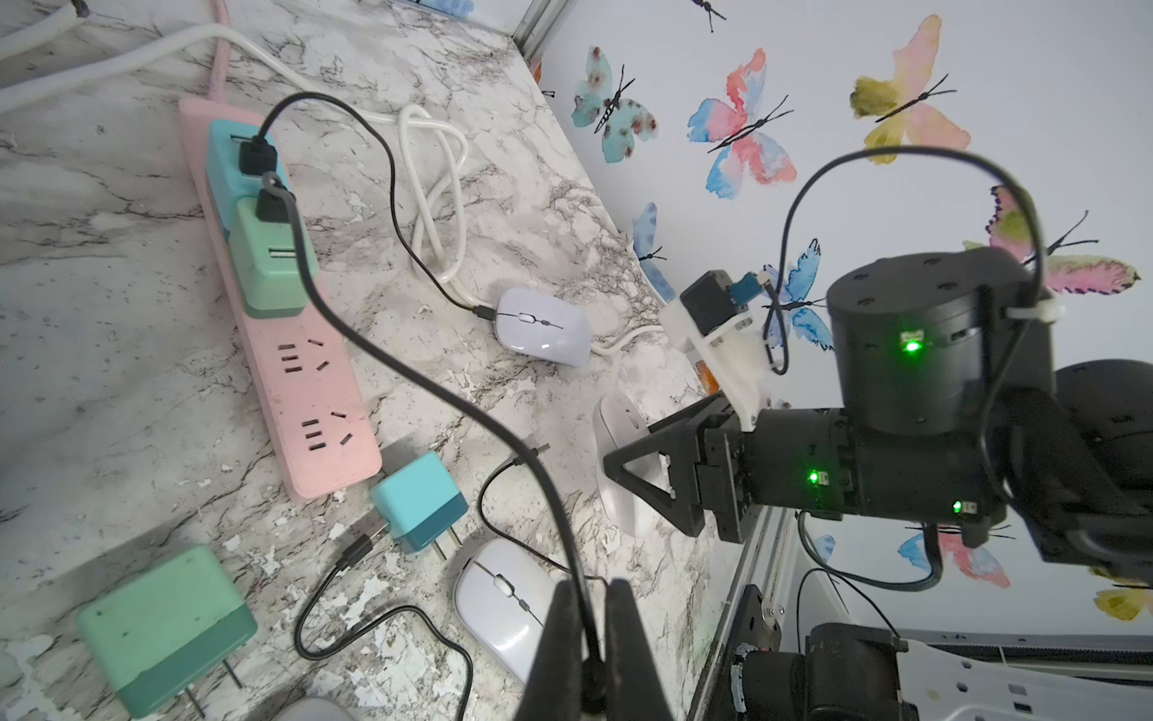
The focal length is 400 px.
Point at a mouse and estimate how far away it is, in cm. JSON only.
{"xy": [542, 326], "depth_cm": 36.9}
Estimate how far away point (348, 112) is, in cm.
33.4
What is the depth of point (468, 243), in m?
0.380
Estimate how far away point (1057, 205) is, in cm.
39.6
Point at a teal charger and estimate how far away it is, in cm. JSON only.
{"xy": [418, 499], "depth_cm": 24.4}
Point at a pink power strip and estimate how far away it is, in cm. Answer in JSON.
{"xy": [322, 434], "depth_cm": 22.0}
